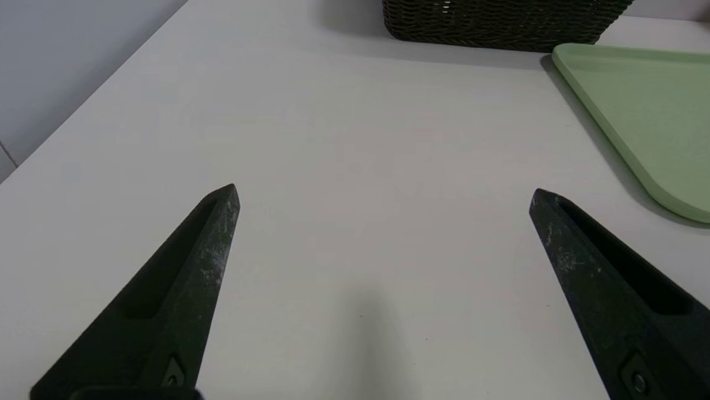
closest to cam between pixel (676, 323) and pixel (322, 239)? Pixel (676, 323).
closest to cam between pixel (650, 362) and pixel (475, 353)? Pixel (650, 362).
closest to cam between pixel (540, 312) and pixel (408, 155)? Pixel (540, 312).
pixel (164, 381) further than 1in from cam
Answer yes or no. Yes.
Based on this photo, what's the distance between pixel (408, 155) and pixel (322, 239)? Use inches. 4.0in.
